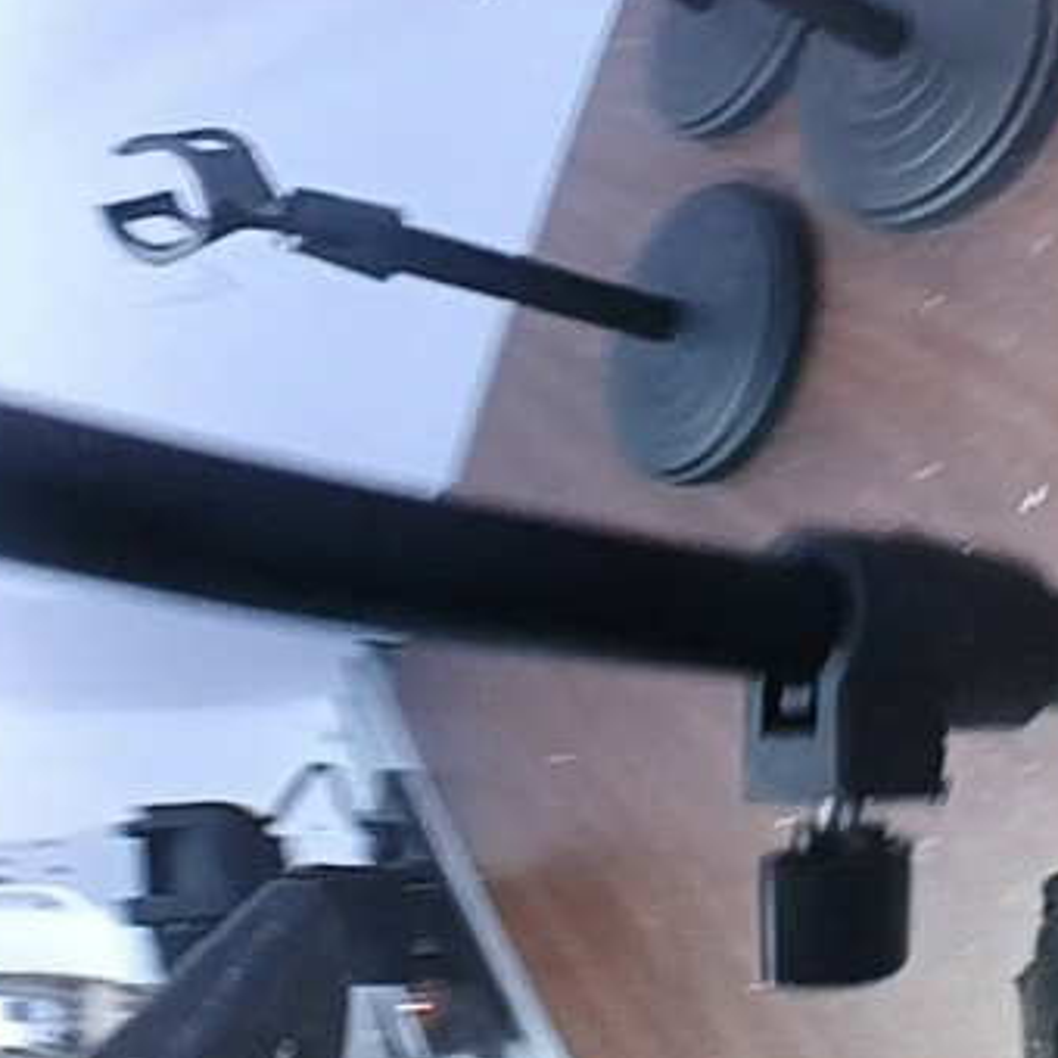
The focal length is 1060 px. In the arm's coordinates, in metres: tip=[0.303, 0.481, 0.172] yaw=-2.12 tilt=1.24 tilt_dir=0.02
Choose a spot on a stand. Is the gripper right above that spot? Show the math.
Stand: at (717, 306)
Spot straight below the gripper: (792, 935)
Gap right in the picture ≈ -0.160 m
Gap up in the picture ≈ 0.200 m
Picture right, in the arm's axes = (cos(yaw), sin(yaw)) = (cos(-2.12), sin(-2.12)) = (-0.522, -0.853)
Picture up, in the arm's axes = (-sin(yaw), cos(yaw)) = (0.853, -0.522)
Move = gap right × picture right + gap up × picture up = -0.160 × (-0.522, -0.853) + 0.200 × (0.853, -0.522) = (0.254, 0.032) m
Target = tip + move = (0.303, 0.481) + (0.254, 0.032) = (0.557, 0.513) m
Length of the move = √(0.254² + 0.032²) = 0.256 m
Lined up (within 0.02 m)? 0.256 ≥ 0.02, so no
